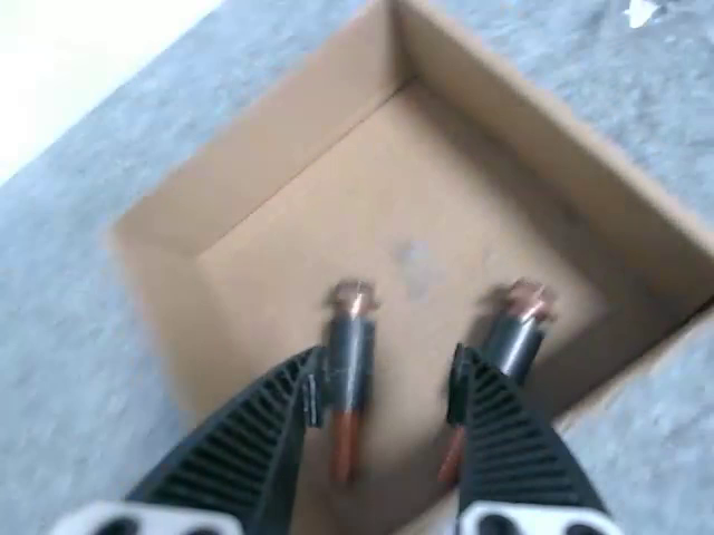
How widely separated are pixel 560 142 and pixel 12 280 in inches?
11.58

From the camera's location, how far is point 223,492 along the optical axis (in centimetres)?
8.1

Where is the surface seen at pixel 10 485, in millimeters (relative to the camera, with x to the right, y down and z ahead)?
(-175, 106, 243)

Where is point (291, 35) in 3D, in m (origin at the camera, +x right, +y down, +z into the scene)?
(-0.042, -0.124, 0.269)

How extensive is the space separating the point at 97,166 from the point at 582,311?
26.6cm

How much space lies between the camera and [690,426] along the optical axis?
0.159 m

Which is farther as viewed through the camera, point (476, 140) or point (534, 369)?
point (476, 140)

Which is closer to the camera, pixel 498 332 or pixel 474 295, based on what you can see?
pixel 498 332

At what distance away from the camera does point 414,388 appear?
0.625 ft

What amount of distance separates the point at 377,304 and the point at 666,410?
106mm

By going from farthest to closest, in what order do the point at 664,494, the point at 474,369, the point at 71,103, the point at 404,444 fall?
the point at 71,103 → the point at 404,444 → the point at 664,494 → the point at 474,369

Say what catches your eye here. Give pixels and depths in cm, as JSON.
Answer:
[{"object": "cardboard box", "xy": [279, 168], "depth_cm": 22.7}]

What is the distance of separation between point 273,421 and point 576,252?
13.2 centimetres

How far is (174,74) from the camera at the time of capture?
290 millimetres

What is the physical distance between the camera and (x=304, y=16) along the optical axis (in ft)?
0.885

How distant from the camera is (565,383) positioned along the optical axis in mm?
173

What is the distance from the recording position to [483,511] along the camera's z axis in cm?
7.6

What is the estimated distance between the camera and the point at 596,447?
0.166 meters
